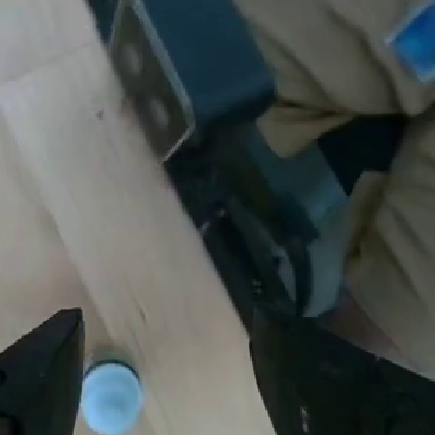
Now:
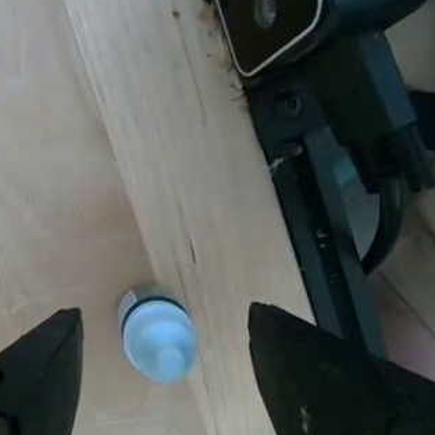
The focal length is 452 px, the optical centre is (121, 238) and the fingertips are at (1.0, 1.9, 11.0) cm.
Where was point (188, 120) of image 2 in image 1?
[122, 201]
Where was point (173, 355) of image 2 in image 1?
[118, 411]
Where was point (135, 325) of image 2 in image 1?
[87, 389]
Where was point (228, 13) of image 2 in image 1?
[138, 113]
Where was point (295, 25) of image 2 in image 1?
[180, 129]
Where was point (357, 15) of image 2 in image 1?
[220, 119]
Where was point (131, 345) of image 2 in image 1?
[86, 404]
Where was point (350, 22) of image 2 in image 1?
[218, 124]
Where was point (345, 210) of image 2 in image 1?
[271, 261]
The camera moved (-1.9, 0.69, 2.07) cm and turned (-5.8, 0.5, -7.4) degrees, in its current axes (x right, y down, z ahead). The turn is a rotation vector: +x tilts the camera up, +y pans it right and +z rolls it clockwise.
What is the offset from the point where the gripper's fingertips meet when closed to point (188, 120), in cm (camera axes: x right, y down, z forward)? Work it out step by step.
Same point in image 1: (122, 201)
Lens distortion: small
Without the rotation = (122, 201) rotated by (5.8, -0.5, 7.4) degrees = (126, 155)
Disparity in x = 126 - 188 = -62 px
Pixels from centre = 126 - 121 = 5 px
Depth = (focal length * move right - pixels from centre * move ahead) / disparity = (452 * (-1.9) - 5 * 2.07) / (-62) = (-858.8 - 10.35) / (-62) = -869.15 / (-62) = 14.0 cm
Right of the camera = (x - centre x) * depth / focal length = (188 - 121) * 14.0 / 452 = 2.1 cm
Down from the camera = (y - centre y) * depth / focal length = (120 - 238) * 14.0 / 452 = -3.7 cm
Offset = (right, down, depth) - fingertips = (2.1, -3.7, 14.0) - (1.0, 1.9, 11.0) = (1.1, -5.6, 3.0) cm
If I closed now, would that point be between the fingertips? no
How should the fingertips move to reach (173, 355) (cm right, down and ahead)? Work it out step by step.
Same point in image 1: (118, 411)
Lens distortion: small
Without the rotation = (118, 411) rotated by (5.8, -0.5, 7.4) degrees = (96, 358)
Disparity in x = 96 - 173 = -77 px
Pixels from centre = 96 - 121 = -25 px
Depth = (focal length * move right - pixels from centre * move ahead) / disparity = (452 * (-1.9) - (-25) * 2.07) / (-77) = (-858.8 - (-51.75)) / (-77) = -807.05 / (-77) = 10.5 cm
Right of the camera = (x - centre x) * depth / focal length = (173 - 121) * 10.5 / 452 = 1.2 cm
Down from the camera = (y - centre y) * depth / focal length = (355 - 238) * 10.5 / 452 = 2.7 cm
Offset = (right, down, depth) - fingertips = (1.2, 2.7, 10.5) - (1.0, 1.9, 11.0) = (0.2, 0.8, -0.5) cm
If I closed now, would that point be between the fingertips? yes
